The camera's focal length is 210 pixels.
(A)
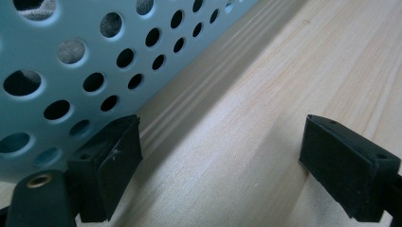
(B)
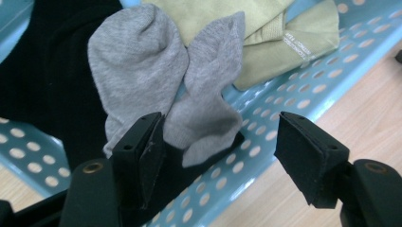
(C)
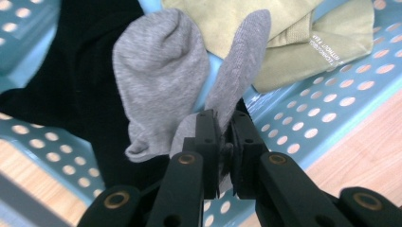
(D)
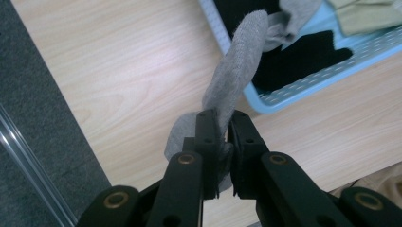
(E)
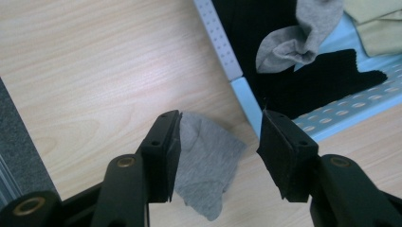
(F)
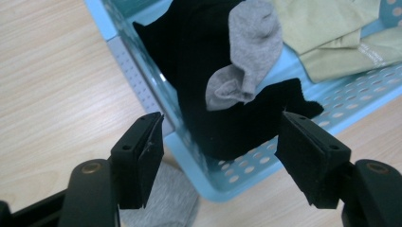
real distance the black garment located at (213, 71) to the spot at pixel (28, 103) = 20.0 cm
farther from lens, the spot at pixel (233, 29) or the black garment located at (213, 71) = The black garment located at (213, 71)
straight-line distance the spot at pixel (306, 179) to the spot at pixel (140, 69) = 12.8 cm
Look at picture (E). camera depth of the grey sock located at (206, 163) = 22.6 cm
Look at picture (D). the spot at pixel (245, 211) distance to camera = 30.8 cm
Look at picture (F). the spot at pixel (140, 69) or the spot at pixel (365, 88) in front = The spot at pixel (140, 69)
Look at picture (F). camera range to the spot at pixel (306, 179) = 7.7 cm
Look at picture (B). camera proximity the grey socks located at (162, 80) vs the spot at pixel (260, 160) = The spot at pixel (260, 160)
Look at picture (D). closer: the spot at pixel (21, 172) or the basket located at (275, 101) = The basket located at (275, 101)
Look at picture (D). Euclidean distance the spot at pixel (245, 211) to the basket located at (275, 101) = 19.0 cm
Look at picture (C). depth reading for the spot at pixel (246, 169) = 7.9 cm
